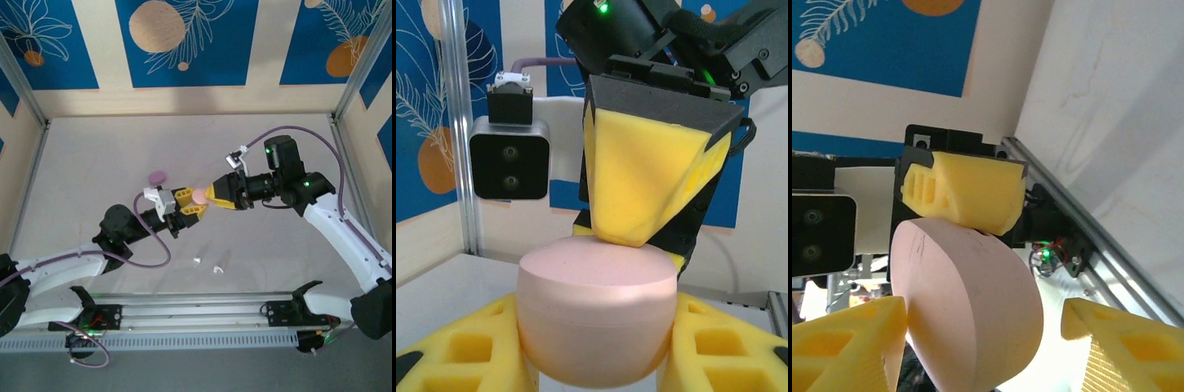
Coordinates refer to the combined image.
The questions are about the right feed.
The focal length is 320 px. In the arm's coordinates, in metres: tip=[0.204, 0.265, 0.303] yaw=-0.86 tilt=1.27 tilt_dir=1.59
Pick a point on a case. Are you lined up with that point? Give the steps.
Case: pixel (965, 302)
Spot straight below the gripper: (984, 310)
Gap right in the picture: about 0.016 m, ignoring height (the point only appears left of the landing spot because of the viewpoint)
Gap up in the picture: about 0.005 m
Picture right, in the arm's axes = (cos(yaw), sin(yaw)) = (cos(-0.86), sin(-0.86)) = (0.652, -0.758)
Picture up, in the arm's axes = (-sin(yaw), cos(yaw)) = (0.758, 0.652)
Move = gap right * picture right + gap up * picture up = 0.016 * (0.652, -0.758) + 0.005 * (0.758, 0.652) = (0.014, -0.009) m
New position = tip + move = (0.204, 0.265) + (0.014, -0.009) = (0.218, 0.256) m
Distance to move = sqrt(0.014^2 + (-0.009)^2) = 0.017 m
Lined up (within 0.02 m)? 0.017 < 0.02, so yes
